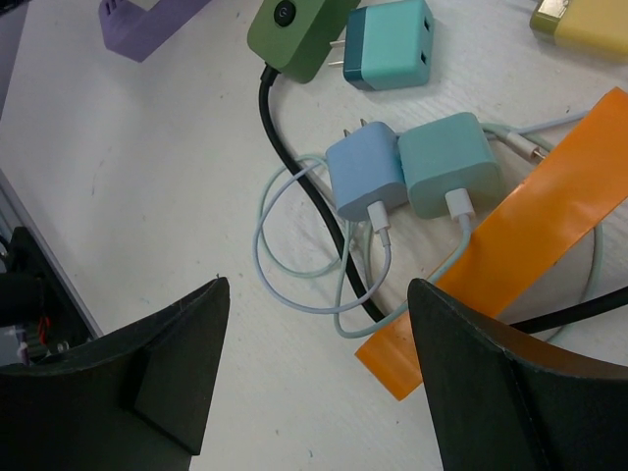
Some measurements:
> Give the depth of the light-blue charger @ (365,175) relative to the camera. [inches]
8.3 in, roughly.
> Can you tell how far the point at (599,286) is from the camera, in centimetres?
The point at (599,286) sits about 18.4 cm away.
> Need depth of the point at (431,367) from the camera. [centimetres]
Depth: 11.8 cm.
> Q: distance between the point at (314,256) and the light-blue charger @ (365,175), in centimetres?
I get 8.1 cm.
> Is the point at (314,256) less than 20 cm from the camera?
Nope
